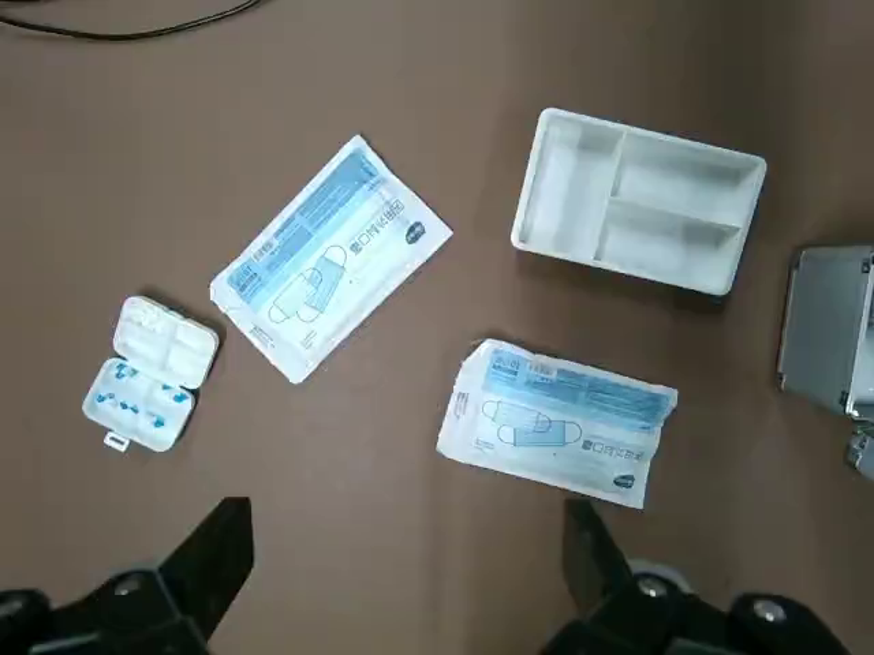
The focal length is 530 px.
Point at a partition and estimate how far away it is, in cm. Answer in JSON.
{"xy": [639, 201], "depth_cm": 57.0}
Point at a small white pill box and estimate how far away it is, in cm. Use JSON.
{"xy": [148, 371], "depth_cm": 59.8}
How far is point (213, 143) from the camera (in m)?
0.573
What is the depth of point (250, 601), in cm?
64.0
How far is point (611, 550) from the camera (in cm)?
11.1
